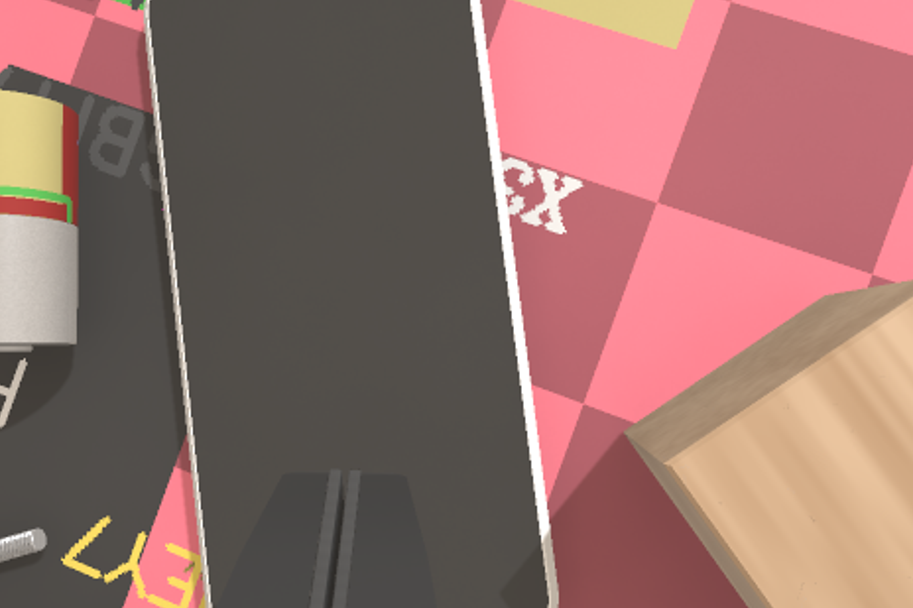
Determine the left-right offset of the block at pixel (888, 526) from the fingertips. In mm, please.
That's 77 millimeters to the right.
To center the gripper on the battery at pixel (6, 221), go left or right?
Confirmed: left.
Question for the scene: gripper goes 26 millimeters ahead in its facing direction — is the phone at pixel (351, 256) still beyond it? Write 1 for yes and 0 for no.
1
